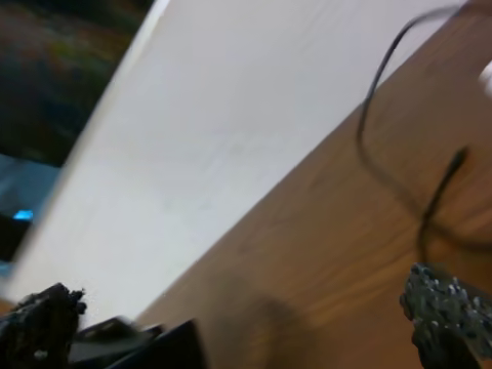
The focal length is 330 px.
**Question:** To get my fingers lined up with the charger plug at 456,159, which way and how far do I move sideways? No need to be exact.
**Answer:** Right 0.23 metres.

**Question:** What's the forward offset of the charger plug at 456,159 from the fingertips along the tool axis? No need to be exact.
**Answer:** 0.24 metres.

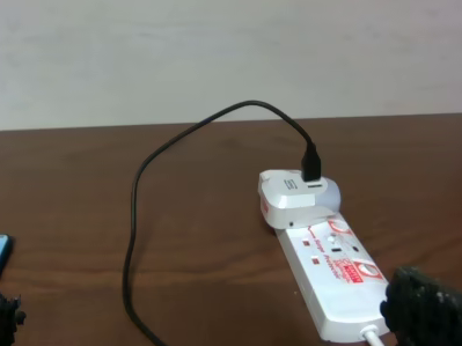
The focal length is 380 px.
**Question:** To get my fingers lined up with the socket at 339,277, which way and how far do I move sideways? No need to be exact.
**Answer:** Right 0.12 metres.

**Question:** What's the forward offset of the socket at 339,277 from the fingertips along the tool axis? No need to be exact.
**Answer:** 0.16 metres.

